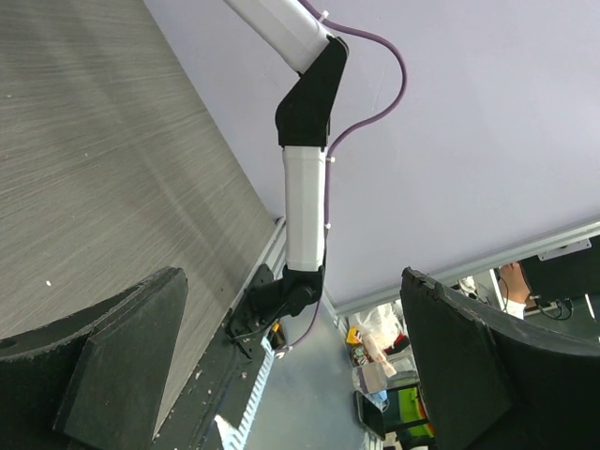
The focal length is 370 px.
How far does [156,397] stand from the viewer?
0.382 ft

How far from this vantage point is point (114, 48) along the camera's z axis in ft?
1.88

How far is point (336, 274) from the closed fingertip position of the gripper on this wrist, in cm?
80.2

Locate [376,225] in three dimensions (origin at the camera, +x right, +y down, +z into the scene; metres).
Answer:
(0.178, -0.004, 0.870)

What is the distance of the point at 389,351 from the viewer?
1045mm

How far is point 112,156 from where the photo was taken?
483mm

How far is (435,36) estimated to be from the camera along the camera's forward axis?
0.69 metres

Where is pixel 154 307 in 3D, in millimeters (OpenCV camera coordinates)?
(-46, 25, 115)

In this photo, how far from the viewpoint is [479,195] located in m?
0.80

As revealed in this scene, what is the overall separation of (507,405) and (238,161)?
811 millimetres

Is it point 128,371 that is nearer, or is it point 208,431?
point 128,371

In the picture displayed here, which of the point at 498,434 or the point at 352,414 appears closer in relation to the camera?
the point at 498,434

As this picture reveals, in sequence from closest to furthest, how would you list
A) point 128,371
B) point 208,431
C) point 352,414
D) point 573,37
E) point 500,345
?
point 500,345 → point 128,371 → point 208,431 → point 573,37 → point 352,414

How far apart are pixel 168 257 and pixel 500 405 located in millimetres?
483

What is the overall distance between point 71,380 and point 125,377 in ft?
0.08

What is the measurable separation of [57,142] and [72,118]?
0.05 metres

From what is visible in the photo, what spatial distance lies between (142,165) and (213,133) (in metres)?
0.26

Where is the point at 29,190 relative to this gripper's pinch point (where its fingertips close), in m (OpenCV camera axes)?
(-0.268, -0.054, 0.214)

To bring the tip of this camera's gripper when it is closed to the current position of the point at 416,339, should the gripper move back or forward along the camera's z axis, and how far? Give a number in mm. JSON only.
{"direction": "back", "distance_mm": 21}

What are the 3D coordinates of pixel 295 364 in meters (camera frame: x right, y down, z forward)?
(-0.010, 0.262, 0.700)

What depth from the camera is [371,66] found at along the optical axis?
72.9 centimetres

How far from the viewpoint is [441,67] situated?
71.1 cm

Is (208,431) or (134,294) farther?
(208,431)

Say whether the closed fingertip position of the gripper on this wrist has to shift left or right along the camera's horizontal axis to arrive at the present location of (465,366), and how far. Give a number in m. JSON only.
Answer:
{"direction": "right", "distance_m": 0.045}

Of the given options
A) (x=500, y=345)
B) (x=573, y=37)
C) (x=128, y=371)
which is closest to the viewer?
(x=500, y=345)

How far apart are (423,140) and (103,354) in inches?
30.81

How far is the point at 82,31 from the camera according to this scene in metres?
0.52
